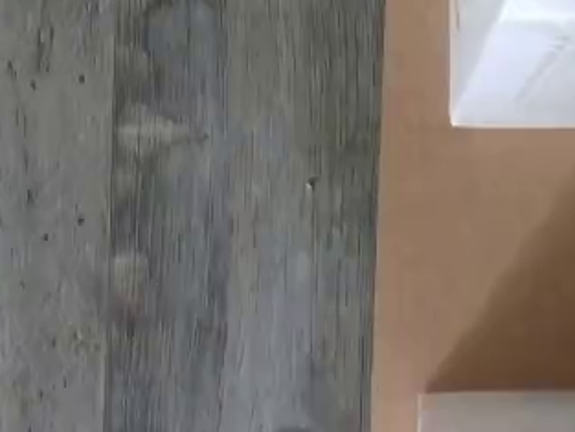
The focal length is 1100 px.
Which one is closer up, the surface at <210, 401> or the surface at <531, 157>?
the surface at <531, 157>
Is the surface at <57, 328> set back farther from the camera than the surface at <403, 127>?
yes
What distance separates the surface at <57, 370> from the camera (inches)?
14.9 inches
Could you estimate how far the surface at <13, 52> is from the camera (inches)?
15.2 inches
